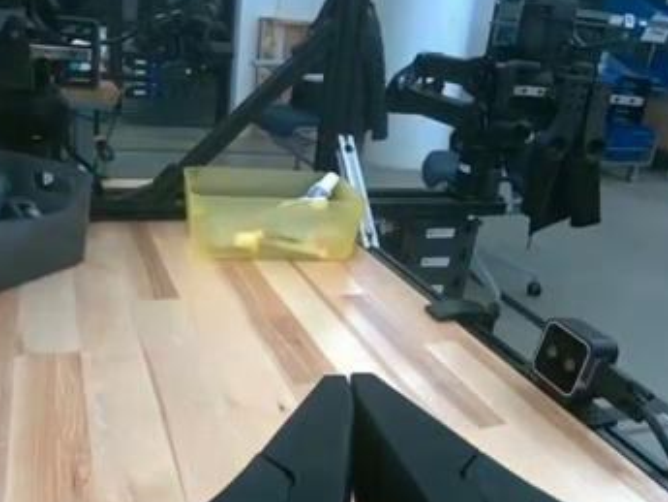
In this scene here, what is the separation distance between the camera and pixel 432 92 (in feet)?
3.121

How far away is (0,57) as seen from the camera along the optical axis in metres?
0.477

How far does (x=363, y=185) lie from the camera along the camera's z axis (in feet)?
2.530

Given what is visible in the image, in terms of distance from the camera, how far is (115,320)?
0.496 meters

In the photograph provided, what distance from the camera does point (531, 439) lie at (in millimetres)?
414

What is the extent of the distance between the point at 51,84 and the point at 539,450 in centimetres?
55.5

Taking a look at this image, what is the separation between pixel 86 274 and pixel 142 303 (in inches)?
3.30

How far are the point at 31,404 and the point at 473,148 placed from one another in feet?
2.331

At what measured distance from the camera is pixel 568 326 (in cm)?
45.6

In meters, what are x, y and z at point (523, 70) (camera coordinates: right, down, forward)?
(0.262, -0.249, 0.901)

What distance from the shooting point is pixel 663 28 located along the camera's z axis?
16.688 ft

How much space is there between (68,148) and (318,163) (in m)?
0.300

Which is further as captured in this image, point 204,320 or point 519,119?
point 519,119

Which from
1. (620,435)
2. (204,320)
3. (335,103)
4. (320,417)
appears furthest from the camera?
(335,103)

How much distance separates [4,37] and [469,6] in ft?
13.407

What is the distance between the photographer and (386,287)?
0.637 metres

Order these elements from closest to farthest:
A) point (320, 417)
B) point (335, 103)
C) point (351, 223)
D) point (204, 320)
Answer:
point (320, 417)
point (204, 320)
point (351, 223)
point (335, 103)

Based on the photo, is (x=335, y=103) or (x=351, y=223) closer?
(x=351, y=223)

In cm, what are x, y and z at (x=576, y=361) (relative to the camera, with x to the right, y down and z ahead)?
(16.8, 7.8, 44.4)

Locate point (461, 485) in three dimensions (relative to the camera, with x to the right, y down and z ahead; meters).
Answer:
(0.014, 0.025, 0.067)

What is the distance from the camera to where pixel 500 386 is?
476 mm

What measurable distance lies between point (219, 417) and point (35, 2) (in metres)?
0.434
